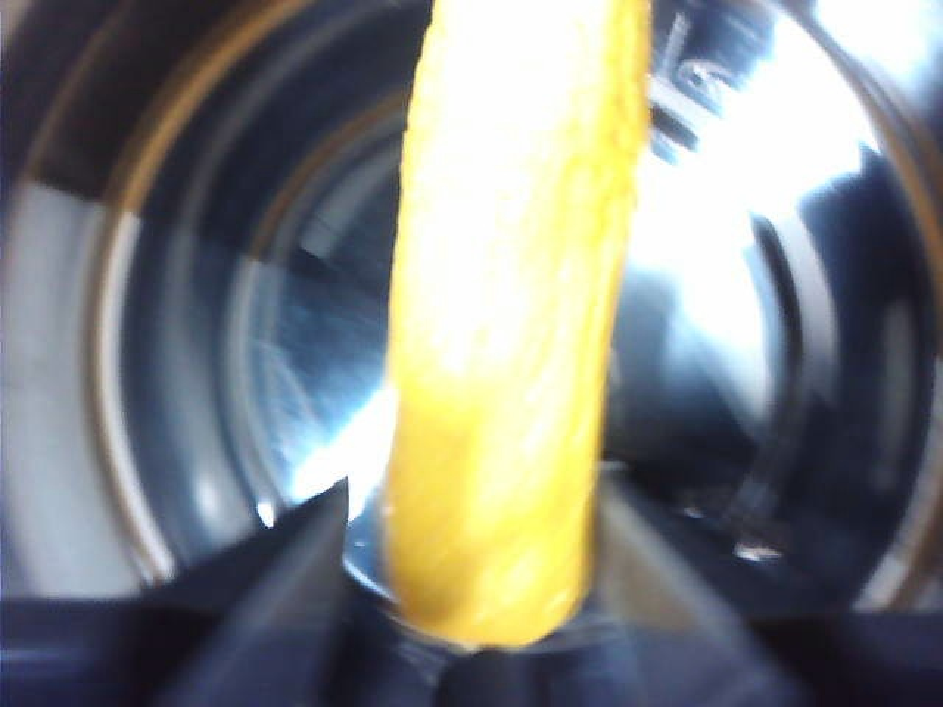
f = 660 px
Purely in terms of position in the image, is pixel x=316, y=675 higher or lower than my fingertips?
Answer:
lower
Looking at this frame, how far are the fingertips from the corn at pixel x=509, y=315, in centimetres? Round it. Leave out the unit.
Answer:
4
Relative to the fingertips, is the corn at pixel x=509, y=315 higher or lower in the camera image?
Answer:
higher
